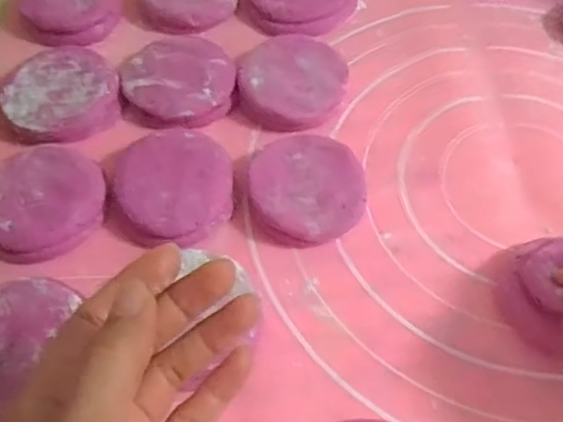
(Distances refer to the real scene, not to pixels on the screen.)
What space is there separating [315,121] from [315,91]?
0.026m

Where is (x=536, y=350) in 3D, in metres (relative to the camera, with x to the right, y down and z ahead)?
(0.134, 0.074, 0.337)

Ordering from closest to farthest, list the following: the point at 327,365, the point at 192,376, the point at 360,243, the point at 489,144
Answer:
the point at 192,376, the point at 327,365, the point at 360,243, the point at 489,144

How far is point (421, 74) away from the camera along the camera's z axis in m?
0.453

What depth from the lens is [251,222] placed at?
0.387 meters

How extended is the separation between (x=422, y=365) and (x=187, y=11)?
30.8 cm

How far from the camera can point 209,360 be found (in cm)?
24.6

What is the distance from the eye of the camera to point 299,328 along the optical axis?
0.348 m

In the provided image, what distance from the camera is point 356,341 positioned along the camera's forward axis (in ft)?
1.134

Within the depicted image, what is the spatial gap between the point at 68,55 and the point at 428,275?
0.280 metres

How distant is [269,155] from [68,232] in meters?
0.127

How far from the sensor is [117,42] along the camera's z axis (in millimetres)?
459

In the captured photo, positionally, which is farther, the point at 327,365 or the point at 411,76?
the point at 411,76

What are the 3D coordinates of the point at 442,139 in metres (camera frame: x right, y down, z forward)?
(0.106, -0.047, 0.422)

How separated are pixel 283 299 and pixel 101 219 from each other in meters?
0.119

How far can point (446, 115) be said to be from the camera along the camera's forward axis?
43.3 centimetres

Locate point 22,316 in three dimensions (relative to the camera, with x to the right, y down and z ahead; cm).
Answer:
(-13.5, 5.5, 33.3)

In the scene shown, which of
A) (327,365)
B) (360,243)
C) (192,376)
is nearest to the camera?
(192,376)

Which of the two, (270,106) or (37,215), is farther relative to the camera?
(270,106)

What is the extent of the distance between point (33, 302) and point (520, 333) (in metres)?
0.259

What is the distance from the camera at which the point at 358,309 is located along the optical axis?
0.356 meters

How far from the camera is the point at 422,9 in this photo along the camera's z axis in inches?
19.22
